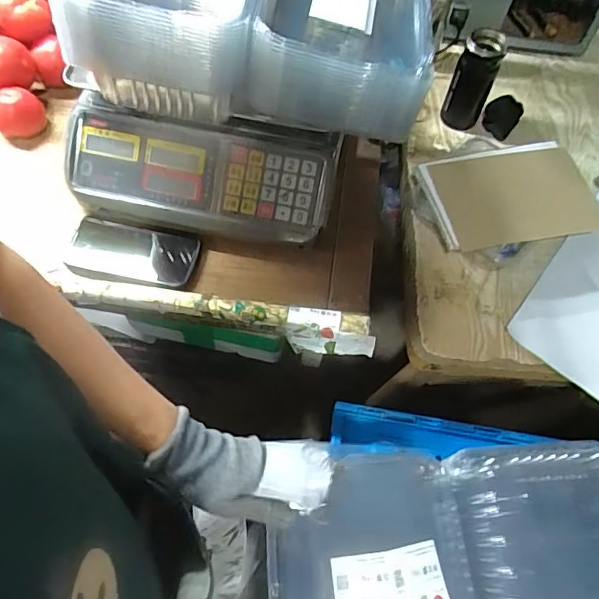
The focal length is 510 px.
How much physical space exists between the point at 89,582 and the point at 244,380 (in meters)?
1.101

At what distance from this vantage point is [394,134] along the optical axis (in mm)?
523

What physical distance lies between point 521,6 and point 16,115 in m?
0.891

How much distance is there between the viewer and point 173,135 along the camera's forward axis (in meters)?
0.618

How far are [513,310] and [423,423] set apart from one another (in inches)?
7.76

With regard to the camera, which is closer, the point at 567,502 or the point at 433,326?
the point at 567,502

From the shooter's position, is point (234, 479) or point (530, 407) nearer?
point (234, 479)

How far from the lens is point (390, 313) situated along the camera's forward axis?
1.384 meters

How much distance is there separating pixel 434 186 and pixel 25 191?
58.8 cm

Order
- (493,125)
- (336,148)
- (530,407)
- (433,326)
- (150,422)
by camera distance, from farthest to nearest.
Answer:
(530,407) > (493,125) > (433,326) > (336,148) > (150,422)

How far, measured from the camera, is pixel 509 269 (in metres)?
0.709

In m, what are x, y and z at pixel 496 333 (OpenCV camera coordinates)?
(0.261, 0.044, 0.671)

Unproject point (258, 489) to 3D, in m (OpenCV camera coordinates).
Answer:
(-0.035, 0.160, 0.428)

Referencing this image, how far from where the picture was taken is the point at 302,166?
608mm

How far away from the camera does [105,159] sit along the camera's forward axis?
24.87 inches

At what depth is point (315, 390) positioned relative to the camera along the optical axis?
4.461 feet

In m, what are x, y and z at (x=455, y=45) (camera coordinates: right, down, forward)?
(0.280, -0.456, 0.911)

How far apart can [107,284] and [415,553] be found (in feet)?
1.399

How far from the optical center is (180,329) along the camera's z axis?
2.957 ft

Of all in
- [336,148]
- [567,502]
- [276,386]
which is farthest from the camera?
[276,386]

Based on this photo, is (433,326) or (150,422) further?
(433,326)

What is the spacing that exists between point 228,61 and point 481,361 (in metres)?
0.465

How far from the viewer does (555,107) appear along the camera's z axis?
890 millimetres
